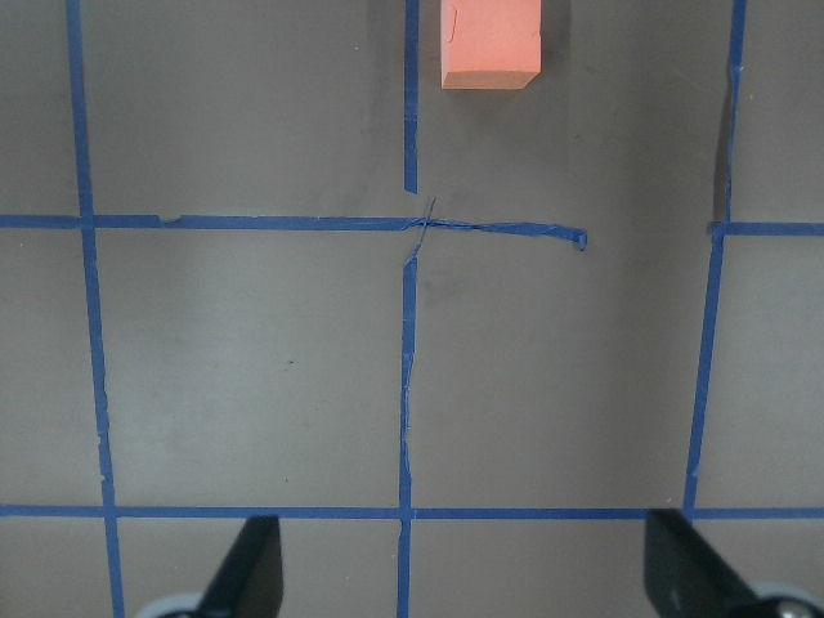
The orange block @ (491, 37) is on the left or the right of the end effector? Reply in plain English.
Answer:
Right, as far as I can tell.
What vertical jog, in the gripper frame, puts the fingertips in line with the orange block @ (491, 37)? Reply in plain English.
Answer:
You need 20.6 cm up.
